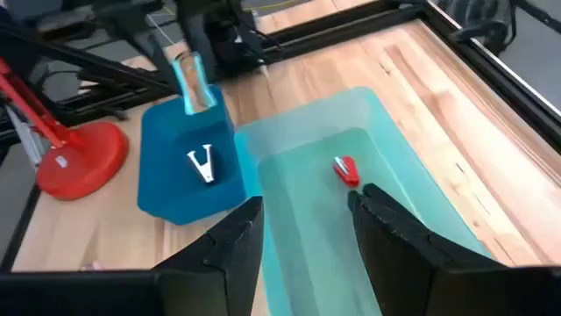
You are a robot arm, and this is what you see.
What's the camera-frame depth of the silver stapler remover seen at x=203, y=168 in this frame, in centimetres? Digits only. 41.1
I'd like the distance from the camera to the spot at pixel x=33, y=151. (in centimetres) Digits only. 48.5
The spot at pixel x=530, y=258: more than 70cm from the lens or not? nope
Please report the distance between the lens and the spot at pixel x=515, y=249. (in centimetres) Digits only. 28.6
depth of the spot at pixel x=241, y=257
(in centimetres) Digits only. 7.1
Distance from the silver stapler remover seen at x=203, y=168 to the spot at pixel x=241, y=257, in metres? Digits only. 0.356
